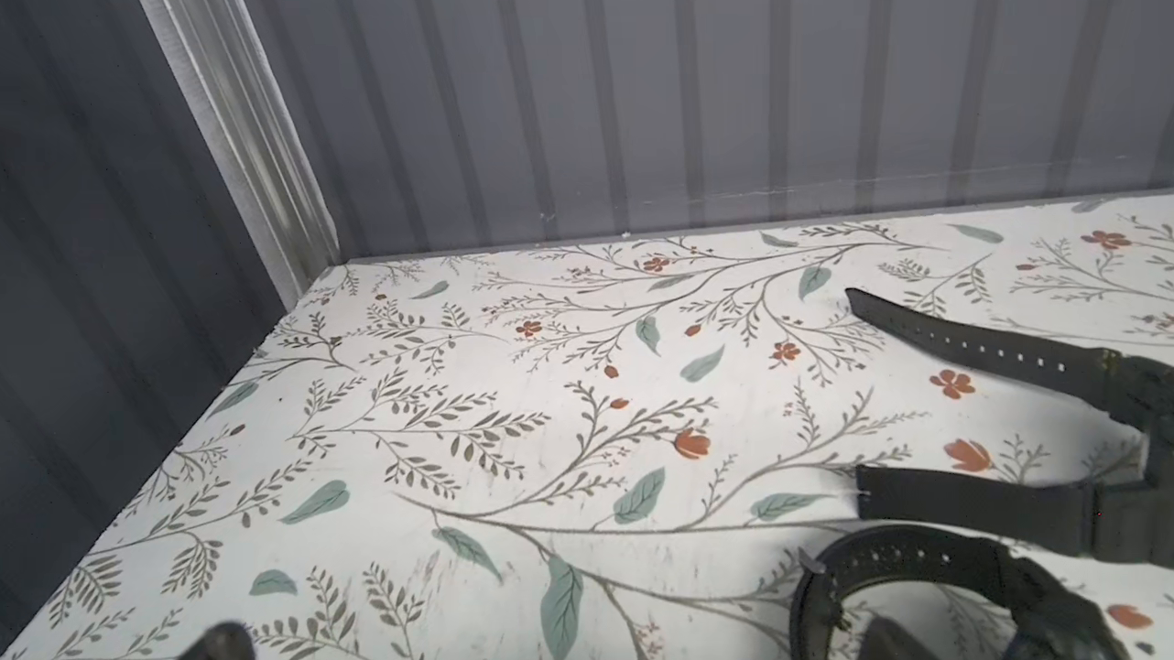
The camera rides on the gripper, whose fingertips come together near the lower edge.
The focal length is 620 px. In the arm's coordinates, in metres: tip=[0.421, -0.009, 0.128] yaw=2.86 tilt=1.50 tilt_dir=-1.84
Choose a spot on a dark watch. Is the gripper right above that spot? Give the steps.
Dark watch: at (1149, 520)
Where the gripper would land: below the picture
Offset right in the picture ≈ 0.165 m
Offset up in the picture ≈ 0.067 m
Picture right, in the arm's axes = (cos(yaw), sin(yaw)) = (cos(2.86), sin(2.86)) = (-0.961, 0.278)
Picture up, in the arm's axes = (-sin(yaw), cos(yaw)) = (-0.278, -0.961)
Move = offset right × picture right + offset up × picture up = 0.165 × (-0.961, 0.278) + 0.067 × (-0.278, -0.961) = (-0.177, -0.019) m
Target = tip + move = (0.421, -0.009) + (-0.177, -0.019) = (0.244, -0.028) m
Length of the move = √((-0.177)² + (-0.019)²) = 0.178 m
Lined up (within 0.02 m)? 0.178 ≥ 0.02, so no
